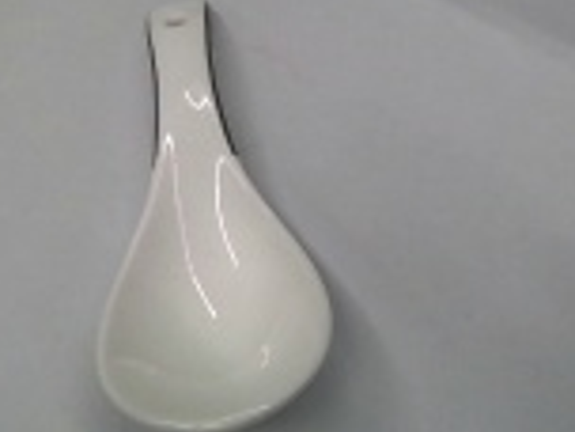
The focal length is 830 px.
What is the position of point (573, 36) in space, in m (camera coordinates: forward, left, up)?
(0.205, -0.071, 0.045)

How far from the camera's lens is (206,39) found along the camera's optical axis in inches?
8.17

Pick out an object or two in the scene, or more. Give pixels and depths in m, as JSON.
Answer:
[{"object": "spoon", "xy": [206, 278], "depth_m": 0.171}]

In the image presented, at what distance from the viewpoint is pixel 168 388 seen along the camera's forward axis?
0.15 meters

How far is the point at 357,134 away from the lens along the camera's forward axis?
0.19 metres

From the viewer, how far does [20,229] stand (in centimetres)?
18.7

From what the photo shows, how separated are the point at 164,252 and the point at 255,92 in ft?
0.17

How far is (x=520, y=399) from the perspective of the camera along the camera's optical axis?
0.15 metres

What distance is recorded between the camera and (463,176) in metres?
0.18

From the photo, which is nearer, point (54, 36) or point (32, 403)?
point (32, 403)

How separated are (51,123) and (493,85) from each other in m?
0.11

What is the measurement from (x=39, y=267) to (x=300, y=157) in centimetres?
6.4

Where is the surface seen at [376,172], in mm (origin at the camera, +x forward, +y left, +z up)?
(186, -20, 10)

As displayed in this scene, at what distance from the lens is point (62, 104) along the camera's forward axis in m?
0.21

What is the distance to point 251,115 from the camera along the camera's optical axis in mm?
201

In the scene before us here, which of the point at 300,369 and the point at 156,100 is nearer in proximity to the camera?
the point at 300,369

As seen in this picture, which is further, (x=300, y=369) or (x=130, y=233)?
(x=130, y=233)

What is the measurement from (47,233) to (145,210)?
27 millimetres
